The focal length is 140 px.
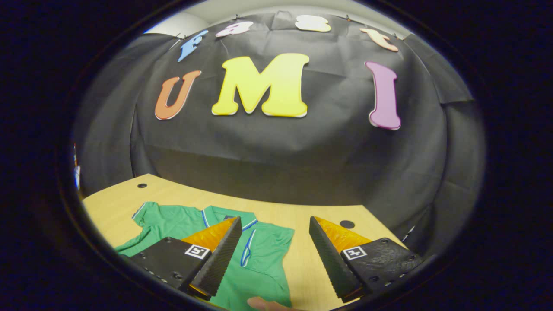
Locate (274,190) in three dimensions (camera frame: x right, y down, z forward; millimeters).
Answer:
(-10, 127, 490)

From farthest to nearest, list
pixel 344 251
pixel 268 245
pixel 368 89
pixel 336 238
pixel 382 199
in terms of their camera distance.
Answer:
pixel 382 199 > pixel 368 89 > pixel 268 245 > pixel 336 238 > pixel 344 251

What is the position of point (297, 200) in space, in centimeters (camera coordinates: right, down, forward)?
(7.5, 17.6, 50.2)

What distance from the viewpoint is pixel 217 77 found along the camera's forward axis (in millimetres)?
443

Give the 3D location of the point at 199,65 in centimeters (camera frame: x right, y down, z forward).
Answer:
(-39.4, -53.7, 45.3)

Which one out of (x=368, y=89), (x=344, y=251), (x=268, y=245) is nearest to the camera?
(x=344, y=251)

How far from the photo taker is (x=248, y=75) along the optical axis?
0.425m

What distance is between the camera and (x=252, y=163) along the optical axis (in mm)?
457

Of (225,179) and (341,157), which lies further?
(225,179)

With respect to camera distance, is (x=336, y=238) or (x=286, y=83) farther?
(x=286, y=83)

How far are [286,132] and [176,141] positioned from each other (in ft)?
1.559

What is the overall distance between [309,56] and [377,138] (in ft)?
1.434

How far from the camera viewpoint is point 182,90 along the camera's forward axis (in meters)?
0.468

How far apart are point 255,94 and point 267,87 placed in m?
0.050

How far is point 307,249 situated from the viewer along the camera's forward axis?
0.270 metres

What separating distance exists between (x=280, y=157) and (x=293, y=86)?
11.03 inches

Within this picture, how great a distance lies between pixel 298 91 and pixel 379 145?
0.355 m

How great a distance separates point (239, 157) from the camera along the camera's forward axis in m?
0.455

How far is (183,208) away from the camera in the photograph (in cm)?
36.2

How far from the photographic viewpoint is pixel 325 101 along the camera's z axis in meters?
0.397

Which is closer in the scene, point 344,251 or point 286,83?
point 344,251

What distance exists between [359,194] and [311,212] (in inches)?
8.55

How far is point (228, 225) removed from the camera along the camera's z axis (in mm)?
122
